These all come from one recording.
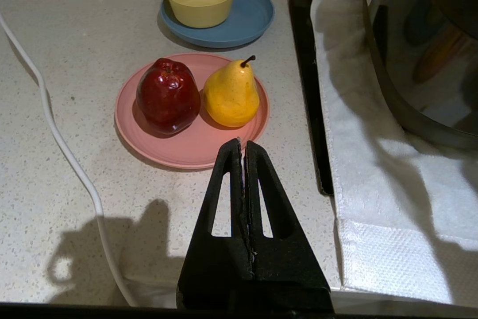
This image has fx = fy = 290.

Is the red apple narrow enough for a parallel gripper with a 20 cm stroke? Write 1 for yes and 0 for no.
1
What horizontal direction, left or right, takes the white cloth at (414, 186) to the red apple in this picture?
left
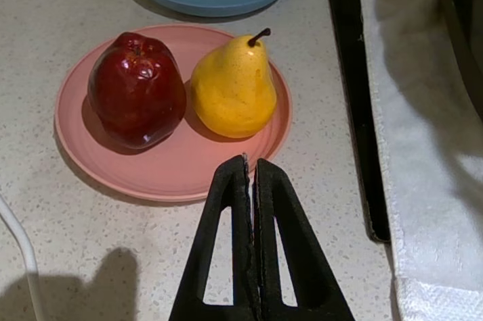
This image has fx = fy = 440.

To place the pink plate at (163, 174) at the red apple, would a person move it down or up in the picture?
up
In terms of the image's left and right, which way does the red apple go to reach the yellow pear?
right
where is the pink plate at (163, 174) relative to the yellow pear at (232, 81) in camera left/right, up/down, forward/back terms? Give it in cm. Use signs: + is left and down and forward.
(+5.1, +6.6, +2.0)
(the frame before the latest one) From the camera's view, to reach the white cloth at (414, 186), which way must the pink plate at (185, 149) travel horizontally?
right
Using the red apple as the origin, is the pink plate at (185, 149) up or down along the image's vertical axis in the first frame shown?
down
